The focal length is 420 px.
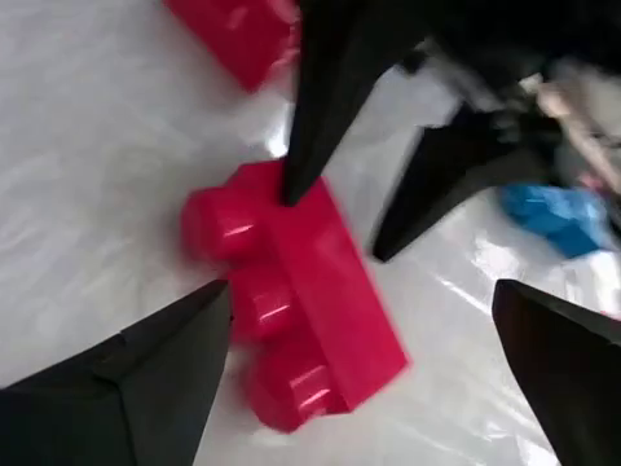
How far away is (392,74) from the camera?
324 mm

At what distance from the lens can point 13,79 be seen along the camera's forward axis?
15.3cm

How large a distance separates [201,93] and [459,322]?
19.5 cm

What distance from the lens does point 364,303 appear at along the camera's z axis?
0.159 meters

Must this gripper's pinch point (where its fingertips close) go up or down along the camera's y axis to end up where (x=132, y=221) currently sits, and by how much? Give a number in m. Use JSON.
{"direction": "up", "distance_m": 0.023}

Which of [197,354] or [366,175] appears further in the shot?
[366,175]

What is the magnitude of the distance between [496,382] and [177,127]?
22.9 cm

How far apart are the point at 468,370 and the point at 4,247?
22.9 cm

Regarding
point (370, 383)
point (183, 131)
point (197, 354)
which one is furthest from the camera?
point (183, 131)

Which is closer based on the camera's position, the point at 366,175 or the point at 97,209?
the point at 97,209

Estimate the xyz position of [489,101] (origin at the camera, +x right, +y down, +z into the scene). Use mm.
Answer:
(75, -55, 173)

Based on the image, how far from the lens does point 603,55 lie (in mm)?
118

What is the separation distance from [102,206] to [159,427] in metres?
0.105

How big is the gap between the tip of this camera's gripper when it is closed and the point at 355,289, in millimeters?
50

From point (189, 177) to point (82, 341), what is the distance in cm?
7.7

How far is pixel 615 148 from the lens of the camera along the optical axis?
3.405 metres

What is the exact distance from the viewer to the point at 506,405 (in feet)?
0.813

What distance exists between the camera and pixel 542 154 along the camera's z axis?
18.3 cm

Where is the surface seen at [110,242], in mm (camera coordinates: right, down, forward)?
(-71, 3, 150)

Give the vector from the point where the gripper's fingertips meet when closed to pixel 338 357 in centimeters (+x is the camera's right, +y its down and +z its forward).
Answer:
(-0.4, 2.4, 3.5)

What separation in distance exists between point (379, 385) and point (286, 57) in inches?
6.33

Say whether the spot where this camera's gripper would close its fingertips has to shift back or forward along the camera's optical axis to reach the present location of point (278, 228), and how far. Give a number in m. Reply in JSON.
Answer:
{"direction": "forward", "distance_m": 0.044}

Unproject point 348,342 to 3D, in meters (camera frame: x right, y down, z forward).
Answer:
(0.014, 0.039, 0.149)

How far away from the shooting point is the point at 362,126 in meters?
0.272

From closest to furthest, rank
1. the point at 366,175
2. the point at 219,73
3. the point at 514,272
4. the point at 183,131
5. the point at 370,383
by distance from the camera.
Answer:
the point at 370,383, the point at 183,131, the point at 219,73, the point at 366,175, the point at 514,272

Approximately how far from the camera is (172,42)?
0.205 m

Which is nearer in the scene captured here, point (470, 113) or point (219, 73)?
point (470, 113)
